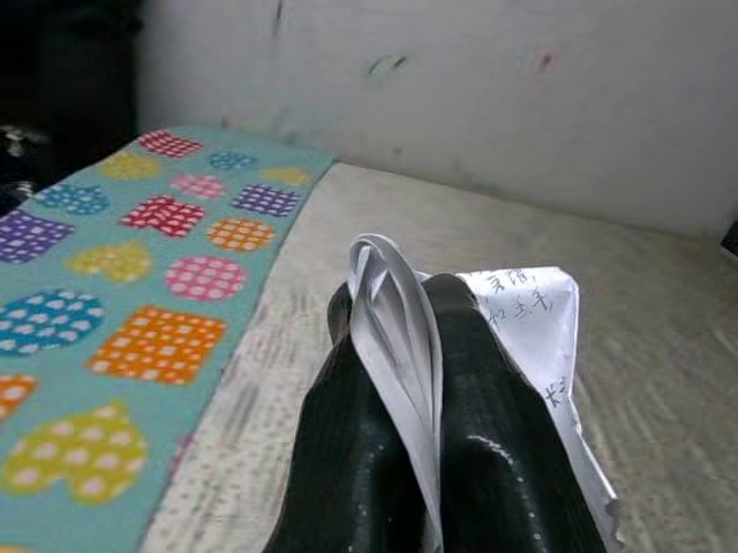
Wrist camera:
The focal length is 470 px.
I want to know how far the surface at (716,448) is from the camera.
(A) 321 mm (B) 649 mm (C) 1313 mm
B
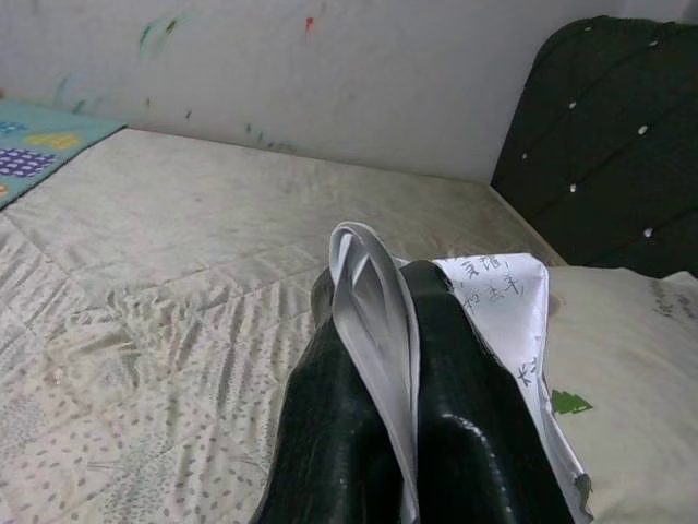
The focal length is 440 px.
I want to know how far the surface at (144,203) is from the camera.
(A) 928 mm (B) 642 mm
A
